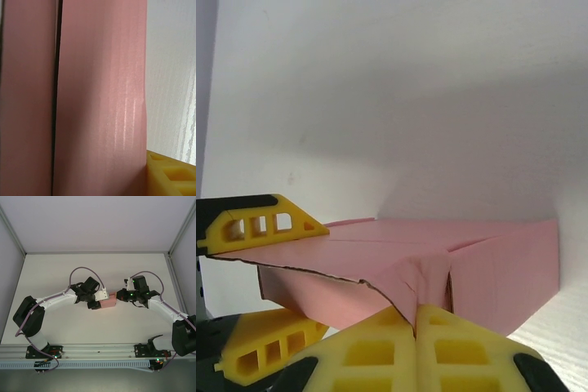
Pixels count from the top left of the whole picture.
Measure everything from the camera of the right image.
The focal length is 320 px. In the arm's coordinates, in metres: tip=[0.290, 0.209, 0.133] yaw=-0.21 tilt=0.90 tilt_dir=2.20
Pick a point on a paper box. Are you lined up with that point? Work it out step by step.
Paper box: at (497, 261)
Going straight down, the gripper lands at: (475, 296)
Error right in the image ≈ 0.003 m
Error up in the image ≈ 0.012 m
Image right, in the arm's axes = (cos(yaw), sin(yaw)) = (cos(-0.21), sin(-0.21)) = (0.978, -0.208)
Image up, in the arm's axes = (-sin(yaw), cos(yaw)) = (0.208, 0.978)
Move = error right · image right + error up · image up = 0.003 · (0.978, -0.208) + 0.012 · (0.208, 0.978) = (0.005, 0.011) m
Goal = tip + move = (0.290, 0.209) + (0.005, 0.011) = (0.295, 0.220) m
Distance to move = √(0.005² + 0.011²) = 0.012 m
Lined up (within 0.02 m)? 0.012 < 0.02, so yes
